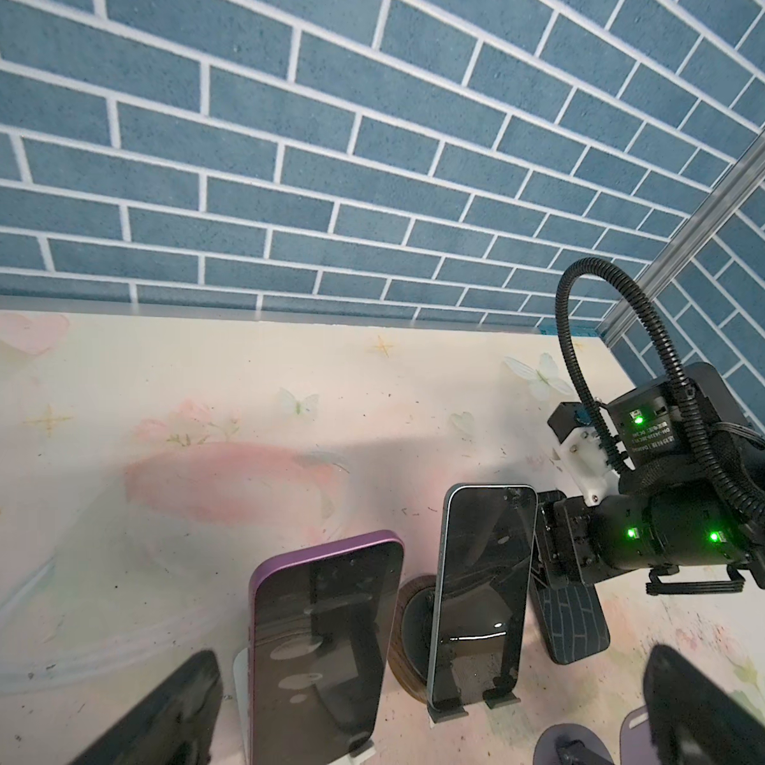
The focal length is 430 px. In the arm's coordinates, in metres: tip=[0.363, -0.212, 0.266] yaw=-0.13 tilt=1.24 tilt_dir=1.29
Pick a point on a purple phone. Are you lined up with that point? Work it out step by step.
Purple phone: at (328, 642)
Going straight down, the gripper lands at: (289, 750)
Offset right in the picture ~ 0.002 m
Offset up in the picture ~ 0.033 m
Picture right, in the arm's axes = (cos(yaw), sin(yaw)) = (cos(-0.13), sin(-0.13)) = (0.992, -0.130)
Picture up, in the arm's axes = (-sin(yaw), cos(yaw)) = (0.130, 0.992)
Move = offset right * picture right + offset up * picture up = 0.002 * (0.992, -0.130) + 0.033 * (0.130, 0.992) = (0.006, 0.032) m
Goal = tip + move = (0.363, -0.212) + (0.006, 0.032) = (0.369, -0.180) m
Distance to move = sqrt(0.006**2 + 0.032**2) = 0.033 m
Lined up (within 0.02 m)? 0.033 >= 0.02, so no
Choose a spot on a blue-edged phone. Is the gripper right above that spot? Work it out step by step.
Blue-edged phone: at (486, 582)
Going straight down, the gripper lands at: (289, 750)
Offset right in the picture ~ 0.108 m
Offset up in the picture ~ 0.088 m
Picture right, in the arm's axes = (cos(yaw), sin(yaw)) = (cos(-0.13), sin(-0.13)) = (0.992, -0.130)
Picture up, in the arm's axes = (-sin(yaw), cos(yaw)) = (0.130, 0.992)
Move = offset right * picture right + offset up * picture up = 0.108 * (0.992, -0.130) + 0.088 * (0.130, 0.992) = (0.119, 0.073) m
Goal = tip + move = (0.363, -0.212) + (0.119, 0.073) = (0.482, -0.139) m
Distance to move = sqrt(0.119**2 + 0.073**2) = 0.140 m
Lined up (within 0.02 m)? 0.140 >= 0.02, so no
